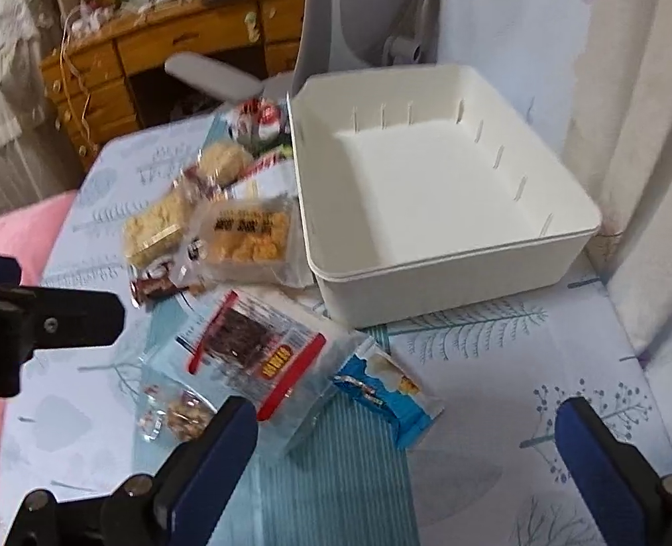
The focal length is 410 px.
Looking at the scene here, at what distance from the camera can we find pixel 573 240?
25.3 centimetres

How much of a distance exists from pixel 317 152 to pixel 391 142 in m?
0.095

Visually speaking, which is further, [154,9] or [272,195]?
[154,9]

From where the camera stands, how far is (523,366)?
0.979 ft

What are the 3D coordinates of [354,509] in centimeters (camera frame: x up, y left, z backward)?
(-16.4, -0.7, -24.8)

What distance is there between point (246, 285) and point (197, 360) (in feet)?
0.268

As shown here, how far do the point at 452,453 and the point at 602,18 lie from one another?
0.390 metres

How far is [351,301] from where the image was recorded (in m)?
0.282

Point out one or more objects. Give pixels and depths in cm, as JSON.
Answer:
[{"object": "blue packet", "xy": [386, 385], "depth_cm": 28.2}]

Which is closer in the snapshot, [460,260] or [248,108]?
[460,260]

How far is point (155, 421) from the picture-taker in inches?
12.01

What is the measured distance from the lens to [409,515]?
241 millimetres

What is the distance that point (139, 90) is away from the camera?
1189 mm

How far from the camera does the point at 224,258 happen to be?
1.088 feet

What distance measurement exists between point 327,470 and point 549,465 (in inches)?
6.48

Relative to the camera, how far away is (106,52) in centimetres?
104.7

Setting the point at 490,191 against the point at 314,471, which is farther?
the point at 490,191

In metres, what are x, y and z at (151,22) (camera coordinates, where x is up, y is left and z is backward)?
(0.767, 0.611, -0.996)
